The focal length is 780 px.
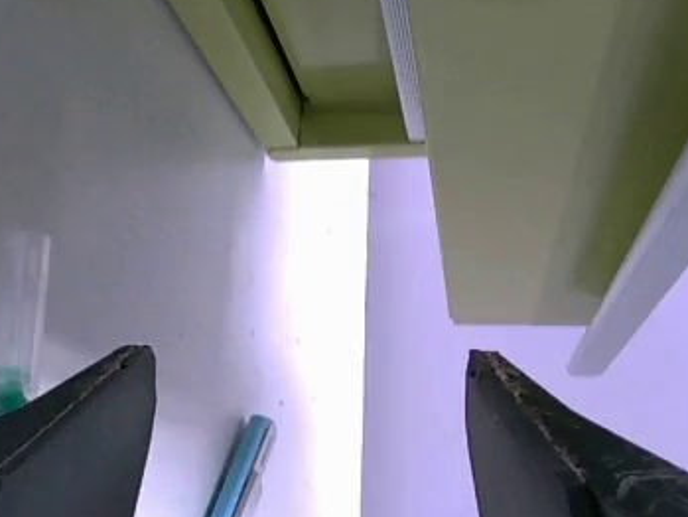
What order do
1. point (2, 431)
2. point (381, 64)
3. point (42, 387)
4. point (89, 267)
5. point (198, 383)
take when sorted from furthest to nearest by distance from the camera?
point (381, 64), point (198, 383), point (89, 267), point (42, 387), point (2, 431)

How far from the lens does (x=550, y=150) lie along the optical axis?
0.161m

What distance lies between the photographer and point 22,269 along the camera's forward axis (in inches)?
6.16

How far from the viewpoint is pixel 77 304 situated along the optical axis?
178 millimetres

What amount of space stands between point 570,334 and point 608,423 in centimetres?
7.8

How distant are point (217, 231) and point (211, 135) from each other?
3.4cm

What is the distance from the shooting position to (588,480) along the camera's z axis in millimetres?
82

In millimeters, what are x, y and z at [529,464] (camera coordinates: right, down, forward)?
(24, 26, 98)

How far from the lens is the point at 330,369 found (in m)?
0.474

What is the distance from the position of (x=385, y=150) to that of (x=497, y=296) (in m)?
0.102

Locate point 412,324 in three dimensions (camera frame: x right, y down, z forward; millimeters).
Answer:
(60, 58, 679)

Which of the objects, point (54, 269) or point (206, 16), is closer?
point (54, 269)

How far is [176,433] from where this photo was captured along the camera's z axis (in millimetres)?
235

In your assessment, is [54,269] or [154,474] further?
[154,474]

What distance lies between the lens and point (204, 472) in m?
0.258

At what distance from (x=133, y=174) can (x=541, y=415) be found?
140mm

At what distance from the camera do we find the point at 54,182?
17.0cm

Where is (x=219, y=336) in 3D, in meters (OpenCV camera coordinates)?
(-0.044, 0.028, 0.276)

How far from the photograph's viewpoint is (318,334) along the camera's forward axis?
17.38 inches

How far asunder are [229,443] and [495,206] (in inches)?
5.89

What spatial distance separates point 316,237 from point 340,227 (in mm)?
75

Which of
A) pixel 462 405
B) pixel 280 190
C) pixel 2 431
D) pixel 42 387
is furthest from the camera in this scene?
pixel 462 405

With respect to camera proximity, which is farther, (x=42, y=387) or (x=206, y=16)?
(x=206, y=16)
